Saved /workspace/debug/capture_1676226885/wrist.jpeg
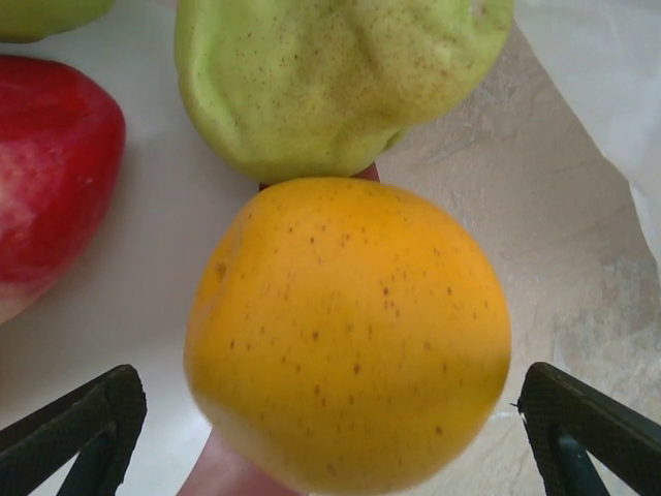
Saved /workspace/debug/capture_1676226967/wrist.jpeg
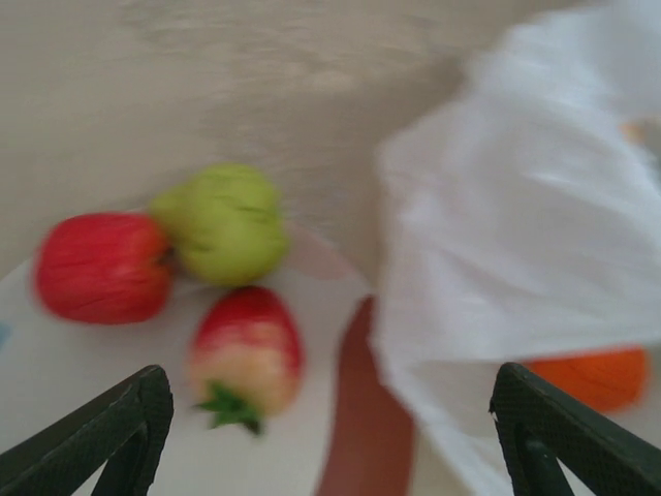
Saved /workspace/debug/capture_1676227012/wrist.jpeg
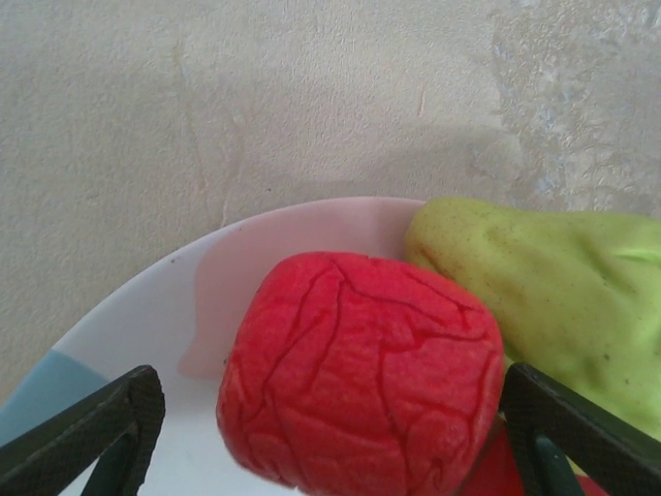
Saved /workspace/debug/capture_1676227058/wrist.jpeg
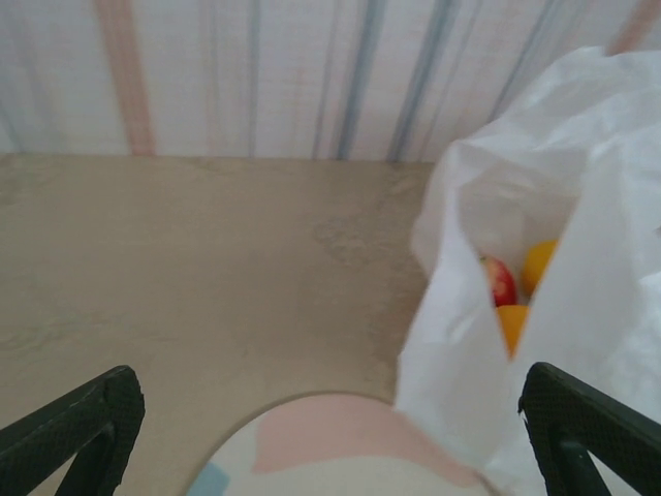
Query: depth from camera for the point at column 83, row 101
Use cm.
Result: about 45.6 cm
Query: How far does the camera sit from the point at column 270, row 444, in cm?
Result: about 31.6 cm
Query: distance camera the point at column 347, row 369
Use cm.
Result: about 37.4 cm
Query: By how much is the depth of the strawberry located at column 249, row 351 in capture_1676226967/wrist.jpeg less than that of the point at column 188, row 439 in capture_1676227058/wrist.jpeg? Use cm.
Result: 12.6 cm
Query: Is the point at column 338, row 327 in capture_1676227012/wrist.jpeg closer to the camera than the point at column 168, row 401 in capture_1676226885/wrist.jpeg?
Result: yep
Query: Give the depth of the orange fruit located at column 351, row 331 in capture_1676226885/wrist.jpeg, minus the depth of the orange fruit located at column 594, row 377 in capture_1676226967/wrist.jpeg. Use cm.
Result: -15.1 cm
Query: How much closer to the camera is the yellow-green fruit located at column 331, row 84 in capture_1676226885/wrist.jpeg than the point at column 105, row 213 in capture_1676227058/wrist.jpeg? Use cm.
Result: 36.8 cm
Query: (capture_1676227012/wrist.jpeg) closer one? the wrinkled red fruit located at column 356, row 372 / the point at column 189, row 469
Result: the wrinkled red fruit located at column 356, row 372
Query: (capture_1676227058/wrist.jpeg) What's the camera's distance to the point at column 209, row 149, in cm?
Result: about 53.3 cm
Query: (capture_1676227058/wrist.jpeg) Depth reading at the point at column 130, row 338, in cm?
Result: about 36.0 cm
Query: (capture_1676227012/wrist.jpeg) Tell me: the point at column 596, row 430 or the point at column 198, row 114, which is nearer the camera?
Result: the point at column 596, row 430
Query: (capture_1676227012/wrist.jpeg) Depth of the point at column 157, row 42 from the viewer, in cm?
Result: about 12.8 cm
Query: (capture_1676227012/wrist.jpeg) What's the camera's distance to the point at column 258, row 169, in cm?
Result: about 13.2 cm
